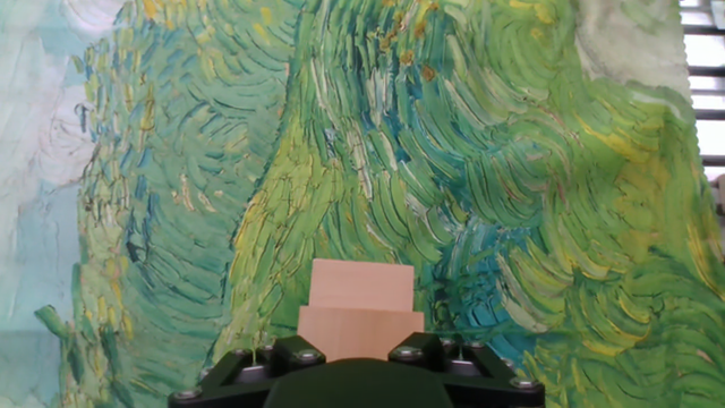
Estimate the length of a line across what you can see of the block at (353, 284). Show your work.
Real span ≈ 6.0 cm
Opposite edges: (310, 282), (413, 288)
Apparent span = √((413 - 310)² + (288 - 282)²) = 103 px
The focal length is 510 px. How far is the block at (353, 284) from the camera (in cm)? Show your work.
Depth = focal length × real span / apparent span = 510 × 6.0 / 103 = 29.7 cm
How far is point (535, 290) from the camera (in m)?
0.363
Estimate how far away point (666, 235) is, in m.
0.382
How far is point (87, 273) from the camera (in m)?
0.342
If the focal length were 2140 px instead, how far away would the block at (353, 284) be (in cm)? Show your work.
Depth = focal length × real span / apparent span = 2140 × 6.0 / 103 = 124.7 cm
